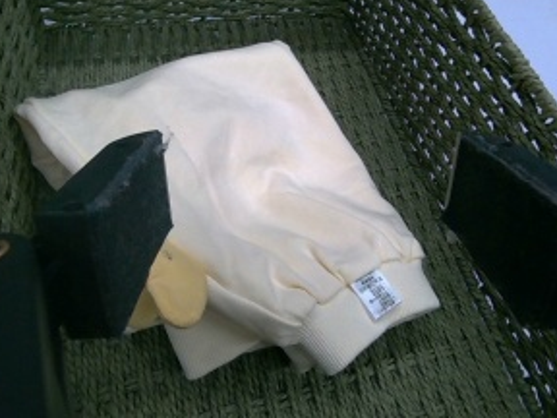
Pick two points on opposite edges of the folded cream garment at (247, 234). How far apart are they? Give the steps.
Physical span ≈ 18.5 cm
Edges: (140, 74), (338, 370)
Span in the image = √((338 - 140)² + (370 - 74)²) = 356 px
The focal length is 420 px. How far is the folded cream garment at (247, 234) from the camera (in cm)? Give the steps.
Depth = focal length × physical span / span in the image = 420 × 18.5 / 356 = 21.8 cm
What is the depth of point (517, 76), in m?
0.21
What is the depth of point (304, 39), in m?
0.35
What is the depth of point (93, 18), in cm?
31.2
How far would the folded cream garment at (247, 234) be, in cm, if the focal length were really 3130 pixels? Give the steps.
Depth = focal length × physical span / span in the image = 3130 × 18.5 / 356 = 162.7 cm
